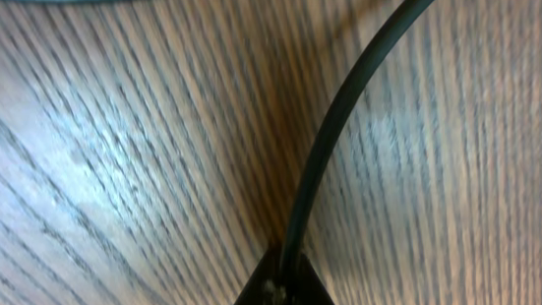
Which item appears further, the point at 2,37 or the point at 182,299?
the point at 182,299

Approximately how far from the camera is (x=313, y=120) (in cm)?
7.7

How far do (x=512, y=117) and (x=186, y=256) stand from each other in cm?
9.6

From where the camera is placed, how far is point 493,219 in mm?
91

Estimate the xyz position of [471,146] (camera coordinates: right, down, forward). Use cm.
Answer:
(5.3, -0.2, 8.1)

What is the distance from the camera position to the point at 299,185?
82 millimetres

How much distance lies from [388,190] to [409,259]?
2.7 cm

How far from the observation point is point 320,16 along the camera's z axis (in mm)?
68

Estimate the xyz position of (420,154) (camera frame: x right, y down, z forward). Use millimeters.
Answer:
(39, 1, 82)

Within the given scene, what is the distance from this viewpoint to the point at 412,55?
7.2 centimetres

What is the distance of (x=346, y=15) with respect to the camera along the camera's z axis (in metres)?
0.068

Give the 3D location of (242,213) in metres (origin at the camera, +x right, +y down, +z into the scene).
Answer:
(-0.008, 0.017, 0.088)

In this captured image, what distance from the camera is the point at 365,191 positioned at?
0.086 metres

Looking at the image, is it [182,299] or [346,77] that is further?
[182,299]

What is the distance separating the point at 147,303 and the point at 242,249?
36 mm

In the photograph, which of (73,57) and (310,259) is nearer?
(73,57)

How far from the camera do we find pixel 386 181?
0.085 metres

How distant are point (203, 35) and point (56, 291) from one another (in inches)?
3.42

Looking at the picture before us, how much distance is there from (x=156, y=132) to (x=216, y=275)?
4.7cm

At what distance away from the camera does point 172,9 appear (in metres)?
0.067

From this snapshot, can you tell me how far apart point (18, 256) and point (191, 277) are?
0.047 metres
